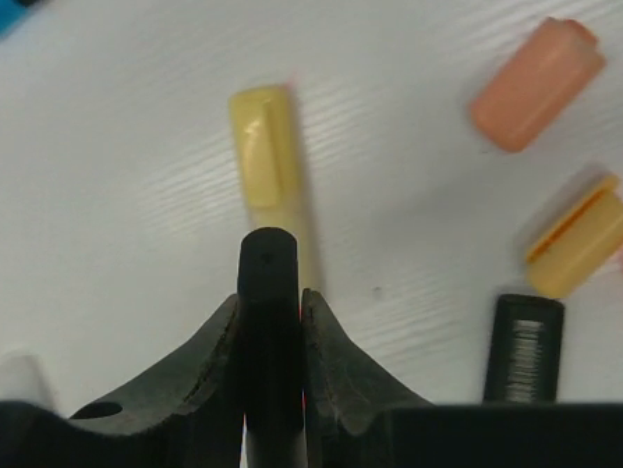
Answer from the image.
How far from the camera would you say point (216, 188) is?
23.5 cm
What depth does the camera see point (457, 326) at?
21.9 cm
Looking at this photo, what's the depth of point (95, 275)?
26.4 cm
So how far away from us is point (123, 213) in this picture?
25.1 cm
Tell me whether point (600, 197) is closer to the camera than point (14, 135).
Yes
